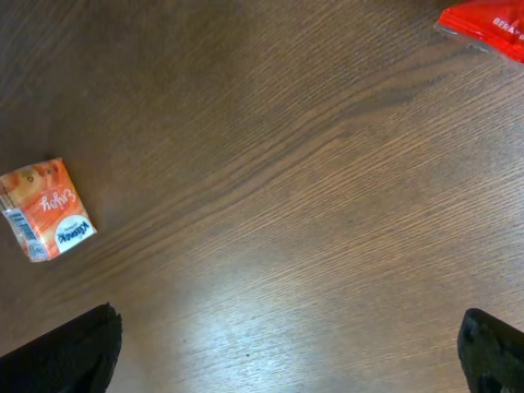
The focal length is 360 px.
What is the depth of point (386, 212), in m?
0.245
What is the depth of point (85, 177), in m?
0.310
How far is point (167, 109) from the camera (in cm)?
26.2
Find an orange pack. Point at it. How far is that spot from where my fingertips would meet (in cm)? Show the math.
Where the fingertips would meet: at (287, 325), depth ≈ 9.5 cm
Orange pack: at (37, 200), depth ≈ 28.3 cm
Ahead = object depth - fingertip depth = 28.3 - 9.5 = 18.8 cm
Right of the fingertips ≈ -20.2 cm
Down from the fingertips ≈ -3.1 cm
Distance = sqrt(ahead^2 + right^2 + down^2) = sqrt(18.8^2 + (-20.2)^2 + (-3.1)^2) = 27.8 cm
